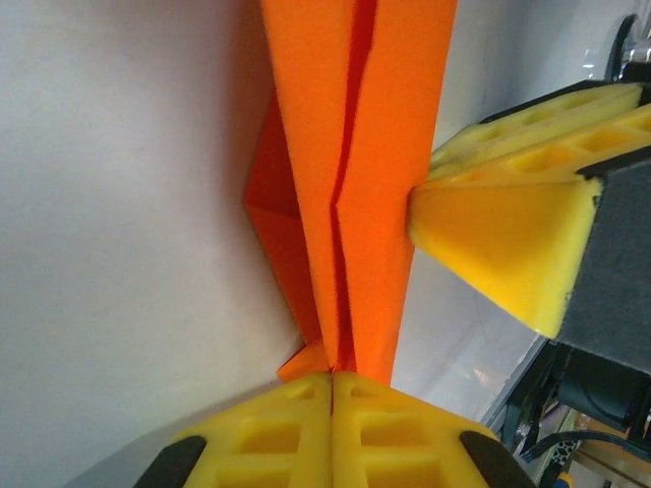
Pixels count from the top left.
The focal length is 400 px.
pixel x=524, y=271 camera range ... 80 millimetres
pixel x=319, y=85 camera range ... 61 millimetres
pixel x=530, y=144 camera range ... 99 millimetres
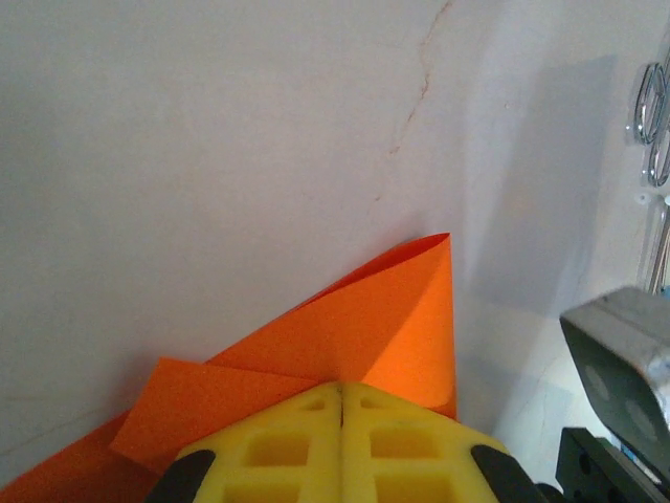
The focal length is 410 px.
pixel x=518, y=255 camera range ... 154 millimetres
pixel x=143, y=407 camera range ... 62 millimetres
pixel x=461, y=476 camera range ... 57 millimetres
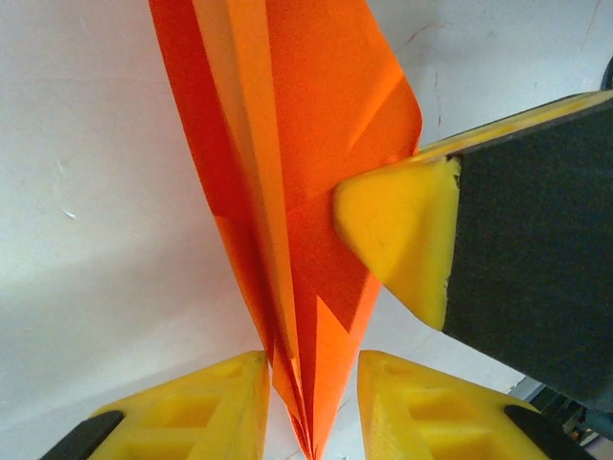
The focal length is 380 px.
pixel x=193, y=172 camera range ... 101 millimetres
pixel x=203, y=403 camera range ... 72 millimetres
pixel x=130, y=202 camera range ... 94 millimetres
